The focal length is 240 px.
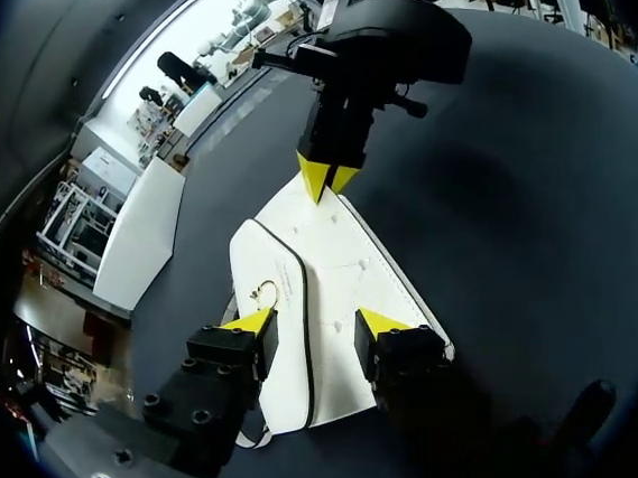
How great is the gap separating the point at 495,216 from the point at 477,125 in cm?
11.5

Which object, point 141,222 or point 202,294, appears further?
point 141,222

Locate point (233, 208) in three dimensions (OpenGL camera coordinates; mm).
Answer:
(-148, 52, -393)

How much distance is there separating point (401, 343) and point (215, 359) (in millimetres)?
70

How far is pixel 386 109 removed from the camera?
0.288 meters

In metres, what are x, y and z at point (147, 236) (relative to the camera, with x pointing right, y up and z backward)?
(-0.386, 0.000, -0.434)

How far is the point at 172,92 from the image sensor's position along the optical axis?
11.484 ft

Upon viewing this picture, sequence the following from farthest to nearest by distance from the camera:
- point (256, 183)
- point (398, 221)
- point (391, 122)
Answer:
point (256, 183), point (391, 122), point (398, 221)

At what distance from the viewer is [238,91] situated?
1.060 metres

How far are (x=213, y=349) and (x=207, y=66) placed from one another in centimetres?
499.7

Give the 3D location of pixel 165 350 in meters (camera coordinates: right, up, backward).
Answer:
(-0.277, -0.209, -0.331)

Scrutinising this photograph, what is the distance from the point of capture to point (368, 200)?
0.777 feet

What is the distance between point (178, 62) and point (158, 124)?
5.082ft

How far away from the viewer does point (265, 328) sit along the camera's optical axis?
105 mm

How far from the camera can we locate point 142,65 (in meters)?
2.827

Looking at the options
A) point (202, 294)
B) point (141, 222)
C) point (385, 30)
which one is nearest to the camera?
point (385, 30)

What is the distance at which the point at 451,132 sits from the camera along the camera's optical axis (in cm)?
21.1

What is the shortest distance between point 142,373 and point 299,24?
16.303ft

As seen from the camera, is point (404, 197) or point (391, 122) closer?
point (404, 197)

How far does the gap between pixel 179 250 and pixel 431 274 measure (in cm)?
49.4

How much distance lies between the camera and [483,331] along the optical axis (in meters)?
0.126

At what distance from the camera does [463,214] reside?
0.172 meters
